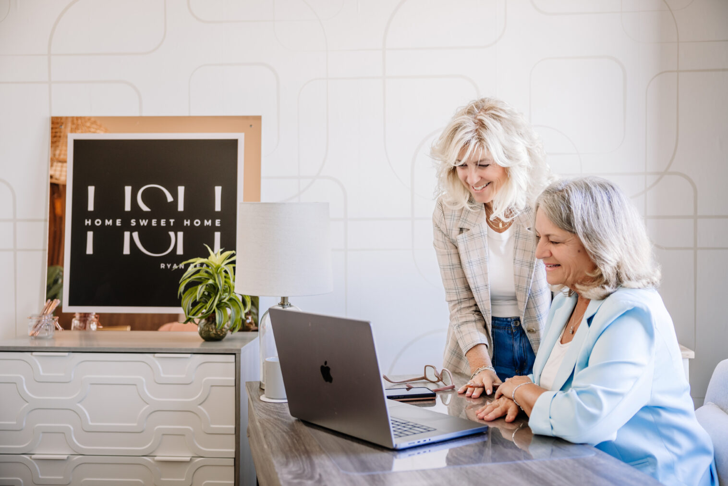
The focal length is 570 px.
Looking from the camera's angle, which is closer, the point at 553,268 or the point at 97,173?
the point at 553,268

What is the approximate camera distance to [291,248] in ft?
6.02

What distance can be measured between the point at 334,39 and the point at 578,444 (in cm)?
227

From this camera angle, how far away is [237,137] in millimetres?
2857

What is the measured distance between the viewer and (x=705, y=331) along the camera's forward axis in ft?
9.11

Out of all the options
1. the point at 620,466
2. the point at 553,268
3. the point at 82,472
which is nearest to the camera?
the point at 620,466

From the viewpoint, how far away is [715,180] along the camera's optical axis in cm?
278

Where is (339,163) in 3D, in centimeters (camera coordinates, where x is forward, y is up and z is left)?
(284, 40, 12)

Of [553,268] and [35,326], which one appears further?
[35,326]

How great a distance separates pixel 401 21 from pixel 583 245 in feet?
6.16

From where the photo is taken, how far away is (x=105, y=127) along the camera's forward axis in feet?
9.48

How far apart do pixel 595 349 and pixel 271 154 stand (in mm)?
1996

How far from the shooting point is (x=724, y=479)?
1504 millimetres

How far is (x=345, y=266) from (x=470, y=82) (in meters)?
1.11

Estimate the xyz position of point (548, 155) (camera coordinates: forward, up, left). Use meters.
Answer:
(2.80, 0.43, -0.91)

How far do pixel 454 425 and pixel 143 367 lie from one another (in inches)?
66.1

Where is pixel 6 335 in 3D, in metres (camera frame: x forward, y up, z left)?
(2.90, -0.47, 1.83)

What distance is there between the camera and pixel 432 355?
283 cm

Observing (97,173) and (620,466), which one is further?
(97,173)

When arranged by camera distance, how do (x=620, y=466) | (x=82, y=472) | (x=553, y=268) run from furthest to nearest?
(x=82, y=472), (x=553, y=268), (x=620, y=466)

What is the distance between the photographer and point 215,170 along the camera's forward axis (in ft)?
9.42

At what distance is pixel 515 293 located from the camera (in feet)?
6.40

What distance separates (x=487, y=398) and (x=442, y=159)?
0.82 meters
